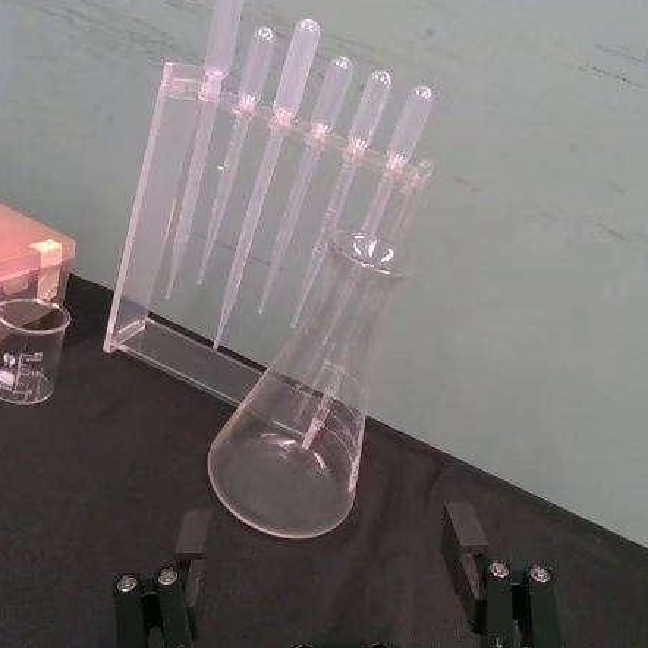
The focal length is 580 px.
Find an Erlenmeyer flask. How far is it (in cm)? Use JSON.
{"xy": [283, 459], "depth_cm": 29.8}
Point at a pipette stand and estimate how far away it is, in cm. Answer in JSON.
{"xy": [169, 332], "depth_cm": 42.4}
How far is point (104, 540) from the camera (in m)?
0.264
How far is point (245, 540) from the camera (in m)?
0.289
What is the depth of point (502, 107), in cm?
55.2
